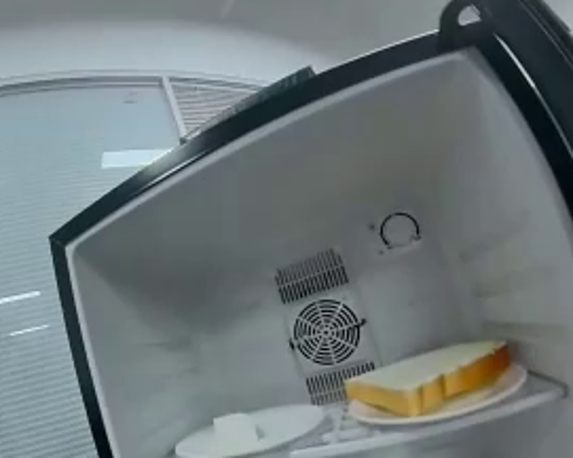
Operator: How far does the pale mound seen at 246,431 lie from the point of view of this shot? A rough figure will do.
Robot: Around 0.25 m
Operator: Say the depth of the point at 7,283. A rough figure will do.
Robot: Around 0.78 m
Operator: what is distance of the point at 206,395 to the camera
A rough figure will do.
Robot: Around 0.37 m
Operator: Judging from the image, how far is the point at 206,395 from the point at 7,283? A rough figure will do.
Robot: Around 0.89 m
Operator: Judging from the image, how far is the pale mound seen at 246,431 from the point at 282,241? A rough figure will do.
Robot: Around 0.24 m
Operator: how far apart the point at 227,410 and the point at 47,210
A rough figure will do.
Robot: Around 1.03 m
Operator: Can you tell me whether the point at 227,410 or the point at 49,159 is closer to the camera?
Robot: The point at 227,410
